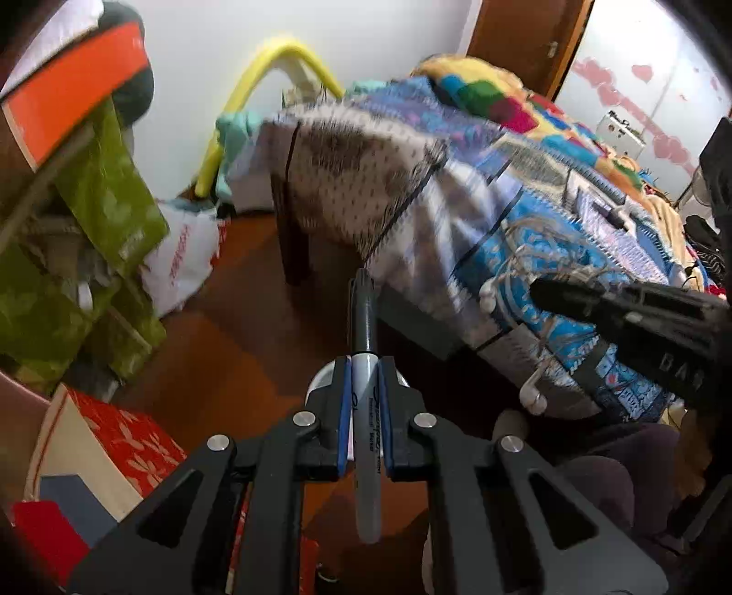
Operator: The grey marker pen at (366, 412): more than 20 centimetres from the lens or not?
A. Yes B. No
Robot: B.
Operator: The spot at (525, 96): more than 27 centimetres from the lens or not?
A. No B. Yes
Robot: B.
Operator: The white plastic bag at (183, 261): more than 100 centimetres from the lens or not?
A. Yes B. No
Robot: B.
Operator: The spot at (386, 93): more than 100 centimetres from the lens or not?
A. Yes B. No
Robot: B.
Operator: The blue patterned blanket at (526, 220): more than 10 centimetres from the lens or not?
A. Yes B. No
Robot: A.
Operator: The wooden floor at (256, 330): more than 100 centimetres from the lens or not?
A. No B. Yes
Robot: A.
